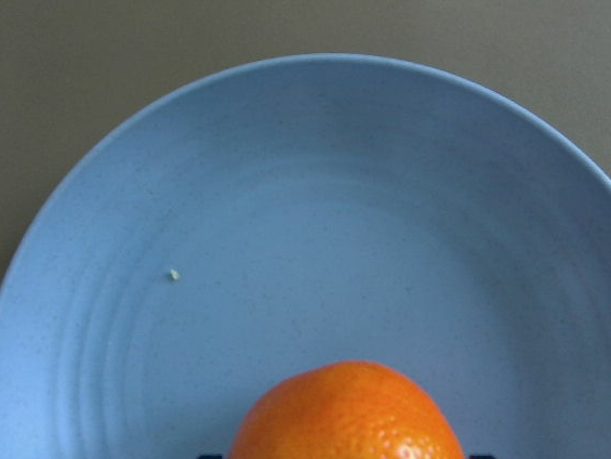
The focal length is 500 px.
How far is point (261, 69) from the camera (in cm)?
16.9
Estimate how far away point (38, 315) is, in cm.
17.2
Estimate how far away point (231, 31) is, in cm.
20.7
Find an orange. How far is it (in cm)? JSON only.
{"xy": [344, 409], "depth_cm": 12.4}
